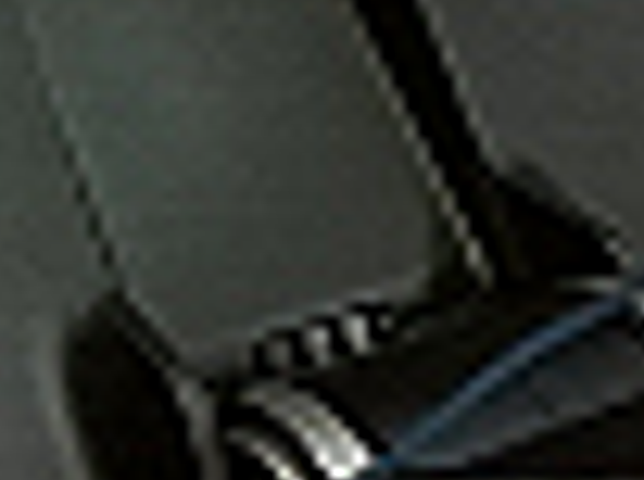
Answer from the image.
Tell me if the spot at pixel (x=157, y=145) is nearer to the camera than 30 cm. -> no
